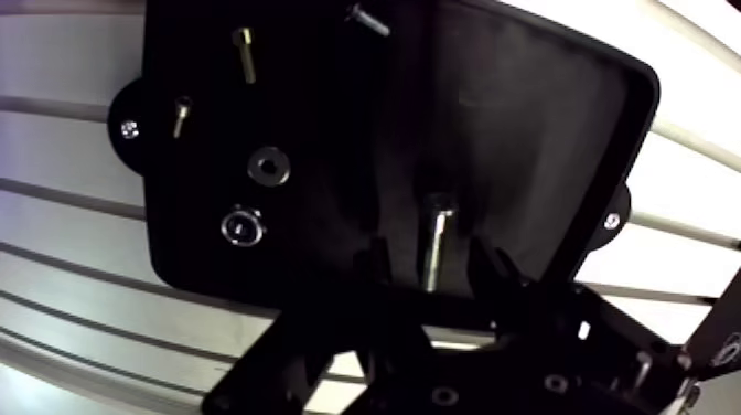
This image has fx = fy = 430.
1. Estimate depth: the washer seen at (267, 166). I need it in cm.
roughly 16.8 cm
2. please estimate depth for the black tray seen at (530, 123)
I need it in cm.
roughly 15.8 cm
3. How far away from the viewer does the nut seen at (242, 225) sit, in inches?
roughly 7.0 in
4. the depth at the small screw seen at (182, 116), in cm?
roughly 15.3 cm
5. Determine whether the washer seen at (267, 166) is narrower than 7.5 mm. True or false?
false
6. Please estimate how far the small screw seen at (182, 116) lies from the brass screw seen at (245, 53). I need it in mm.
roughly 36 mm
